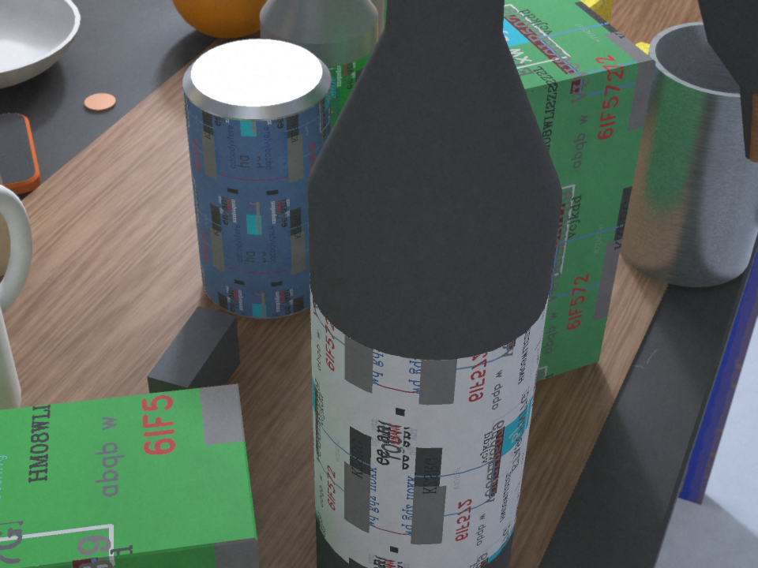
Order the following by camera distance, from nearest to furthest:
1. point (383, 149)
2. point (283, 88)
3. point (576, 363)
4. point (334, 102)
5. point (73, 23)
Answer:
point (383, 149) < point (283, 88) < point (576, 363) < point (334, 102) < point (73, 23)

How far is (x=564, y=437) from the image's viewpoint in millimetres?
533

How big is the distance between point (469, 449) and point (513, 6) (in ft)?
0.674

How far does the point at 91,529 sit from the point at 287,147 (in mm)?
193

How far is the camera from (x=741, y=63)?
0.896 feet

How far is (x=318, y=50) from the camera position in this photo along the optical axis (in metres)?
0.611

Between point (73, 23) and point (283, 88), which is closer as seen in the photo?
point (283, 88)

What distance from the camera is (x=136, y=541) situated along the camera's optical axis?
0.404 m

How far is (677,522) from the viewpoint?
1364mm

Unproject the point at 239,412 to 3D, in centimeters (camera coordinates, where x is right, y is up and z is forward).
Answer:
(-5.2, -4.8, 45.0)

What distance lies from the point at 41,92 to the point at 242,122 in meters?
0.288

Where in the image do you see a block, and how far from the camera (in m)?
(198, 354), 0.526 m

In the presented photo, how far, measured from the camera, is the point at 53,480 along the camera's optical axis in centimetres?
42.3

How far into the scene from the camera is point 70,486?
0.422 m

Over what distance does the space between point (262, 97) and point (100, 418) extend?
0.157 meters

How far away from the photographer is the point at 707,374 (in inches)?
22.35

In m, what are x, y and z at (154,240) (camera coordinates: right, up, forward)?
(-0.119, 0.023, 0.635)

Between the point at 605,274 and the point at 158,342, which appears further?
the point at 158,342
